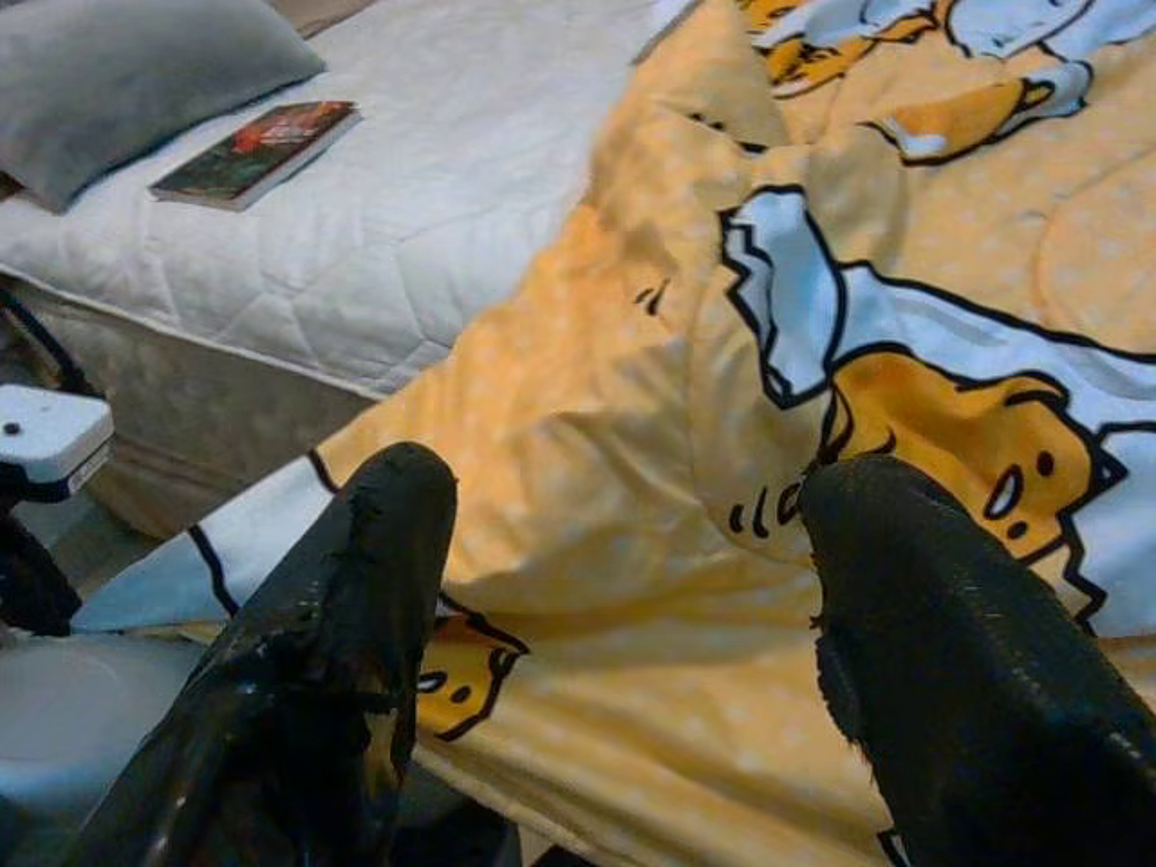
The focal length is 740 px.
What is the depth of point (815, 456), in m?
0.338
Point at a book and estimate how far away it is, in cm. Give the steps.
Pixel: (275, 145)
Edges: (189, 201), (347, 102)
Apparent size = √((347 - 189)² + (201 - 102)²) = 186 px
True size ≈ 20.6 cm
Depth = focal length × true size / apparent size = 740 × 20.6 / 186 = 82.0 cm
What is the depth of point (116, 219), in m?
0.810
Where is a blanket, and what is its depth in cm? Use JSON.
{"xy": [857, 235], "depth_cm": 39.5}
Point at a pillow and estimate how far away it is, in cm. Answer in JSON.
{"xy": [105, 76], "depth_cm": 85.3}
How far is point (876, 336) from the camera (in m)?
0.370
